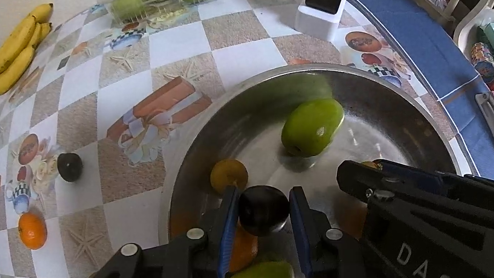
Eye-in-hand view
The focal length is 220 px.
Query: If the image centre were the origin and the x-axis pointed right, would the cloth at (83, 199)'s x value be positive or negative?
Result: Negative.
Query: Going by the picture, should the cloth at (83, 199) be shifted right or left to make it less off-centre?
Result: Right.
